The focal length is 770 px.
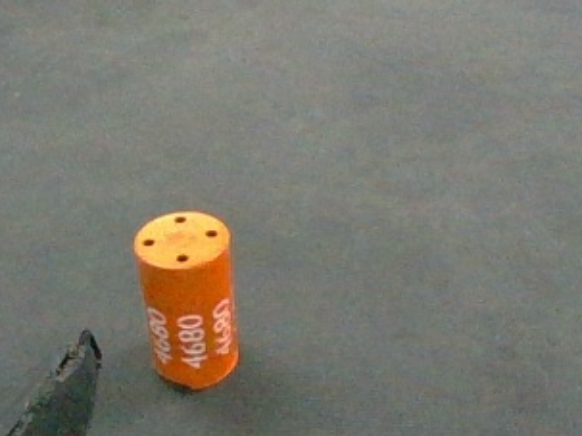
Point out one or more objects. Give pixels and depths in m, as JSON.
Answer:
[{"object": "orange cap", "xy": [189, 302], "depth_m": 0.361}]

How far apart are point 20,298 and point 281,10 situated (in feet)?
1.869

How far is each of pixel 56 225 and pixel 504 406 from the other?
0.309 meters

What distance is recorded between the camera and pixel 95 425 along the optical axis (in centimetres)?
37.6

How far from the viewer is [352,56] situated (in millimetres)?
795

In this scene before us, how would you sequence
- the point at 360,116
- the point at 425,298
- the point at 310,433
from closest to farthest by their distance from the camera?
the point at 310,433 < the point at 425,298 < the point at 360,116

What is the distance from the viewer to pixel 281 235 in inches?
20.14

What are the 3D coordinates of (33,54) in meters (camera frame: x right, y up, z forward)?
(-0.262, 0.167, 0.789)

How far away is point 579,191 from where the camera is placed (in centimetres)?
56.7

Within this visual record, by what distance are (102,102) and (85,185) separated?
0.148 m

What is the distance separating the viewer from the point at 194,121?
662mm

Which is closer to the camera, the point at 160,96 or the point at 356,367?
the point at 356,367

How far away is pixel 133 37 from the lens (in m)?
0.837

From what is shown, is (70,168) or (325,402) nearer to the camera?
(325,402)

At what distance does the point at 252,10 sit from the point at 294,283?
0.536 metres

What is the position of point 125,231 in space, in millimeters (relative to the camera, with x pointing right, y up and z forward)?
(-108, -9, 514)

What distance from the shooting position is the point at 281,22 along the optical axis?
0.886 m

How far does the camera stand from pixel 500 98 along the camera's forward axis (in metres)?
0.712
